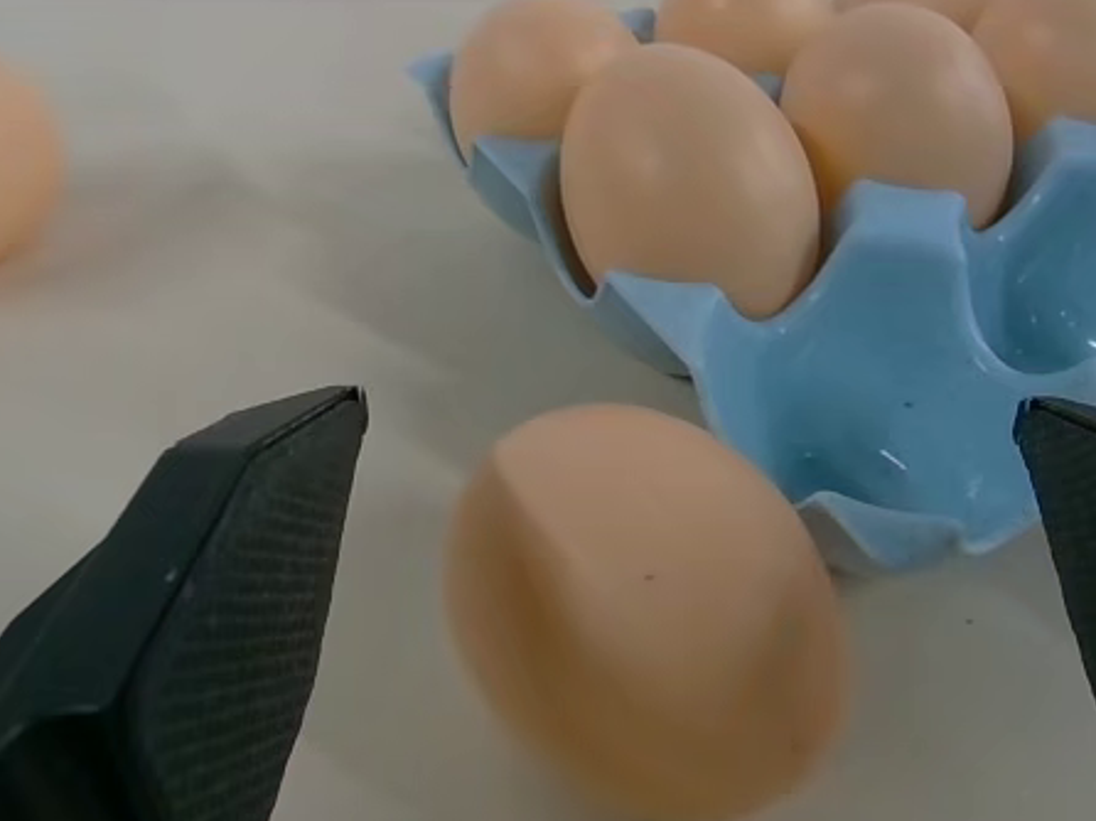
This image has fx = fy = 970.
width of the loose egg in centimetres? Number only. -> 4.8
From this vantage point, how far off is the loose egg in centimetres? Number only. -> 9.6
